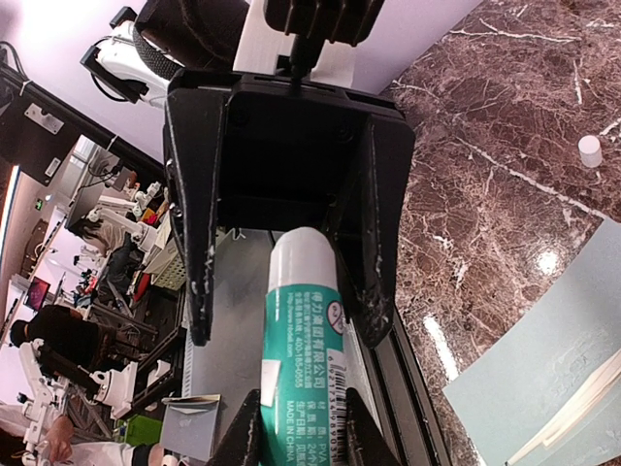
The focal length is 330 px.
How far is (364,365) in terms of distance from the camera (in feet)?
1.123

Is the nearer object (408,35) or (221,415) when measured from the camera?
(221,415)

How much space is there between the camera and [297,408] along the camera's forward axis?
0.235ft

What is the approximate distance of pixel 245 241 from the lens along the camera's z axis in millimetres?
717

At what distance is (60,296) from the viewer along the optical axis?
8.608 ft

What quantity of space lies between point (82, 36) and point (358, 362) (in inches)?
29.18

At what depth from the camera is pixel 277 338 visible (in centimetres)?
8.3

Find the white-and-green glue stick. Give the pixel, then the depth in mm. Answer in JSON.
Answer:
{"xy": [301, 330], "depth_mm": 83}

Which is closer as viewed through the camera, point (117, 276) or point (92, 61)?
point (92, 61)

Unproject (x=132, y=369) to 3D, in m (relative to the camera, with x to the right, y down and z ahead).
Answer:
(-0.485, 0.389, 0.817)

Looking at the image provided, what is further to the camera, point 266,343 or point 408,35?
point 408,35

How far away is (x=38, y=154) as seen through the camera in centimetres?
63.0

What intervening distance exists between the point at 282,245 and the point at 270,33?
8.4 cm

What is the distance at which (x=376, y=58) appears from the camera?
0.587 m

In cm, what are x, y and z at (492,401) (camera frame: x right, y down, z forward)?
(15.9, 13.9, 22.1)

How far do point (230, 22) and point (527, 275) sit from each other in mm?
305

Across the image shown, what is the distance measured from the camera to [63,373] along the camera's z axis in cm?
67.2

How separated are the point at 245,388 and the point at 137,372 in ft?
1.762
